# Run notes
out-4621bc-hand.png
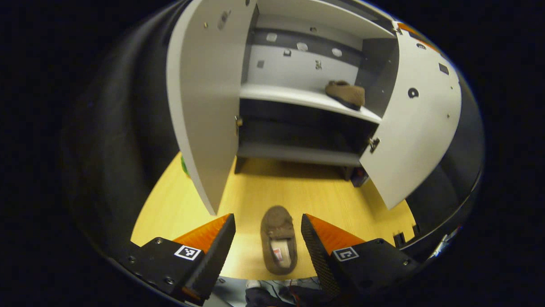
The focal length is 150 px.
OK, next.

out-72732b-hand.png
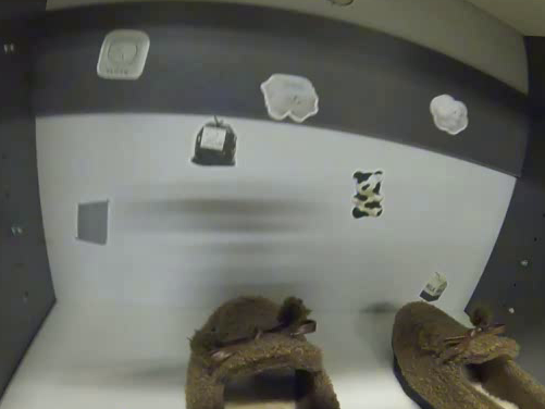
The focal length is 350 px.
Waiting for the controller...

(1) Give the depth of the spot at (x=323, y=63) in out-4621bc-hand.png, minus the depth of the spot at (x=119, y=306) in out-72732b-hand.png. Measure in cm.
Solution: 19.2
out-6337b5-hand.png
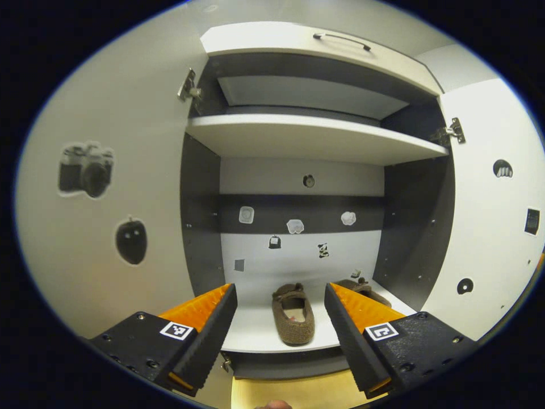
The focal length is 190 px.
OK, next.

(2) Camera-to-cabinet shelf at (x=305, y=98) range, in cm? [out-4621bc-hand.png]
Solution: 37.9
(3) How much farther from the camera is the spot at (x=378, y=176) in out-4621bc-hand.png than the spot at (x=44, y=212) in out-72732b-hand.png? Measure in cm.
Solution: 9.4
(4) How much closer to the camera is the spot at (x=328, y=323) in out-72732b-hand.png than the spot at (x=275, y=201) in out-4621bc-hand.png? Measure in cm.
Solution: 12.7
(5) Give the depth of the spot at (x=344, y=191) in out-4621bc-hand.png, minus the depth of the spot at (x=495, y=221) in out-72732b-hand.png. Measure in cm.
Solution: 15.5
